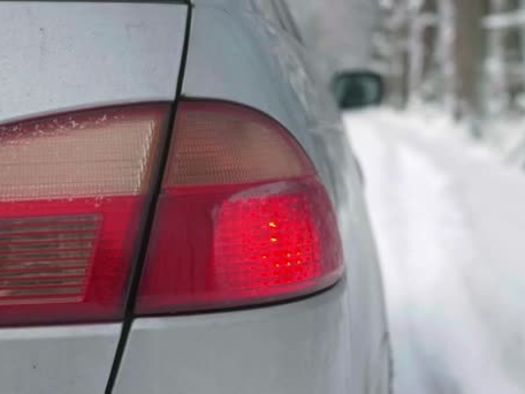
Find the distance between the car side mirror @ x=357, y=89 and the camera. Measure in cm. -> 435.5 cm
